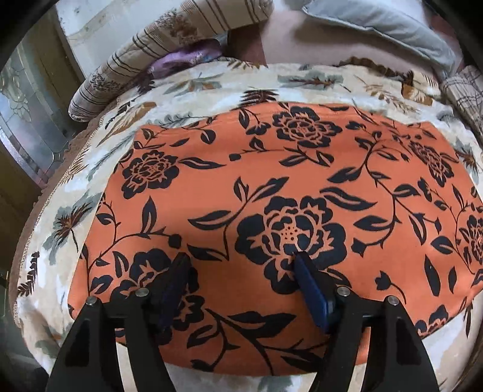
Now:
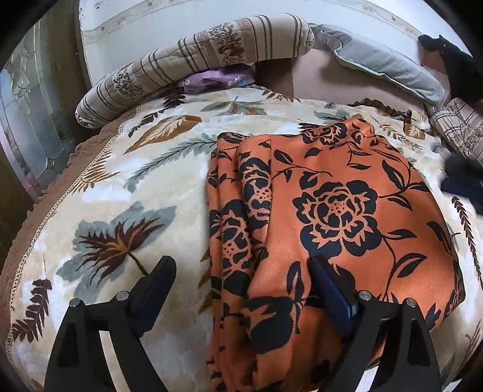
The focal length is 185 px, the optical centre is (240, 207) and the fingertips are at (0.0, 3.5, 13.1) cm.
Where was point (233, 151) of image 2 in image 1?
[145, 141]
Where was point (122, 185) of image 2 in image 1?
[86, 176]
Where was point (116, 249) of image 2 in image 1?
[67, 226]
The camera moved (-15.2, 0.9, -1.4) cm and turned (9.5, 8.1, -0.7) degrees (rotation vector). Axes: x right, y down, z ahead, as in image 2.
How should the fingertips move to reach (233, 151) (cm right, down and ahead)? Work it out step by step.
Same point in image 1: (145, 141)
Lens distortion: too large to triangulate
Depth ≈ 20.2 cm
Right of the camera ≈ -0.9 cm
Down from the camera ≈ -6.3 cm
Offset = (right, down, depth) - fingertips = (-0.9, -6.3, 20.2) - (0.0, 3.5, 13.1) = (-0.9, -9.8, 7.1) cm
Between the fingers? no
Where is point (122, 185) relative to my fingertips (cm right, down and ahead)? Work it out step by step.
Same point in image 1: (86, 176)
Lens distortion: too large to triangulate
Depth ≈ 23.7 cm
Right of the camera ≈ -17.8 cm
Down from the camera ≈ -3.3 cm
Offset = (right, down, depth) - fingertips = (-17.8, -3.3, 23.7) - (0.0, 3.5, 13.1) = (-17.8, -6.8, 10.6) cm
Between the fingers? no
